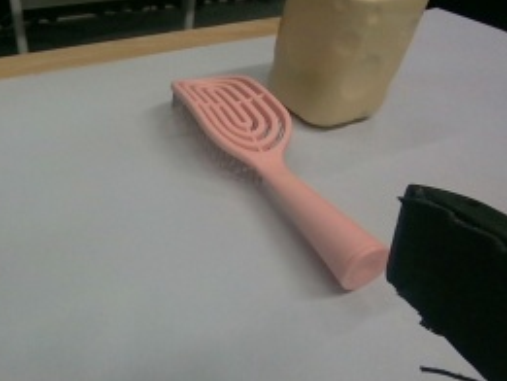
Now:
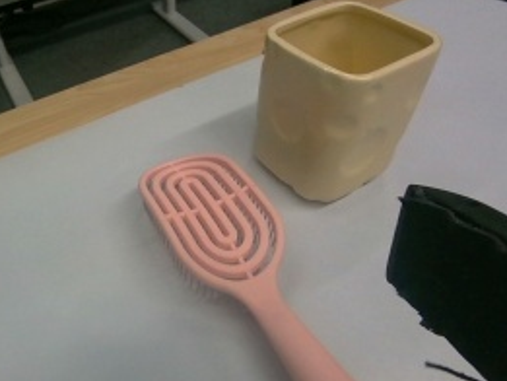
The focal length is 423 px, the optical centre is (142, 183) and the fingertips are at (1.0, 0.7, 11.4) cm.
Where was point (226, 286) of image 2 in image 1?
[241, 152]
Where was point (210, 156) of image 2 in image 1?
[233, 77]
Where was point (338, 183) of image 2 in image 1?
[339, 104]
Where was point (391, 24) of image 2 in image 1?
out of view
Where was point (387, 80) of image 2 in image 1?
[386, 6]
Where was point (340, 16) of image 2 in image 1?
out of view
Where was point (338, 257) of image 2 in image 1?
[335, 163]
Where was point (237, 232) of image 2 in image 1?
[253, 121]
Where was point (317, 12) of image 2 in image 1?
out of view
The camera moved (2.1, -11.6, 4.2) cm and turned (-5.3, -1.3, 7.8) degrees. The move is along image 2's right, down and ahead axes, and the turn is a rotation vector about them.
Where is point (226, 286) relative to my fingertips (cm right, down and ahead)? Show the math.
In image 1: (241, 152)
Lens distortion: small
With the camera's turn undone = (241, 152) rotated by (5.3, 1.3, -7.8) degrees = (245, 98)
Shift in y = 98 - 286 = -188 px
Pixels from centre = 98 - 183 = -85 px
Depth = (focal length * move down - pixels from centre * move ahead) / shift = (423 * (-11.6) - (-85) * 4.2) / (-188) = (-4906.8 - (-357)) / (-188) = -4549.8 / (-188) = 24.2 cm
Right of the camera = (x - centre x) * depth / focal length = (226 - 142) * 24.2 / 423 = 4.8 cm
Down from the camera = (y - centre y) * depth / focal length = (286 - 183) * 24.2 / 423 = 5.9 cm
From the fingertips = (right, down, depth) - fingertips = (4.8, 5.9, 24.2) - (1.0, 0.7, 11.4) = (3.8, 5.2, 12.8) cm
Between the fingers? no
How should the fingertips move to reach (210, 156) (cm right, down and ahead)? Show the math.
In image 1: (233, 77)
Lens distortion: small
With the camera's turn undone = (233, 77) rotated by (5.3, 1.3, -7.8) degrees = (227, 21)
Shift in y = 21 - 156 = -135 px
Pixels from centre = 21 - 183 = -162 px
Depth = (focal length * move down - pixels from centre * move ahead) / shift = (423 * (-11.6) - (-162) * 4.2) / (-135) = (-4906.8 - (-680.4)) / (-135) = -4226.4 / (-135) = 31.3 cm
Right of the camera = (x - centre x) * depth / focal length = (210 - 142) * 31.3 / 423 = 5.0 cm
Down from the camera = (y - centre y) * depth / focal length = (156 - 183) * 31.3 / 423 = -2.0 cm
From the fingertips = (right, down, depth) - fingertips = (5.0, -2.0, 31.3) - (1.0, 0.7, 11.4) = (4.0, -2.7, 19.9) cm
Between the fingers? no
